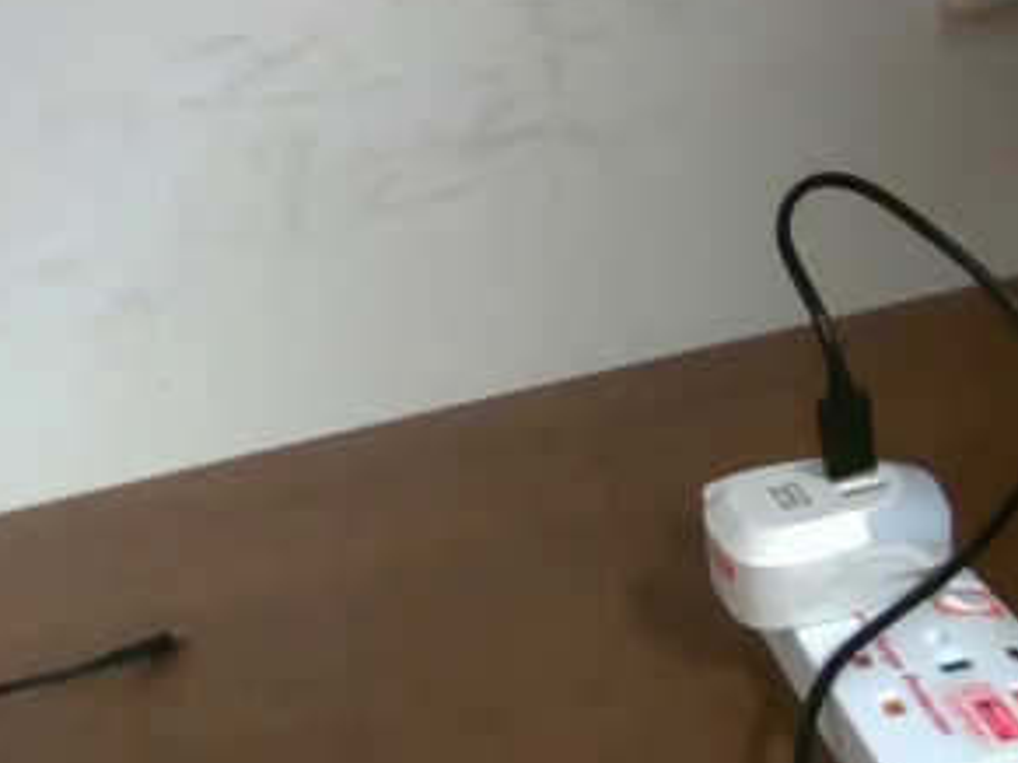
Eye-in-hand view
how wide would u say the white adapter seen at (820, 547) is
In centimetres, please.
4.9 centimetres, roughly.
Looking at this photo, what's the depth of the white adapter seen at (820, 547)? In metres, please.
Close to 0.340 metres.
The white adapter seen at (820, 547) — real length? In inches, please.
Somewhere around 2.8 inches.
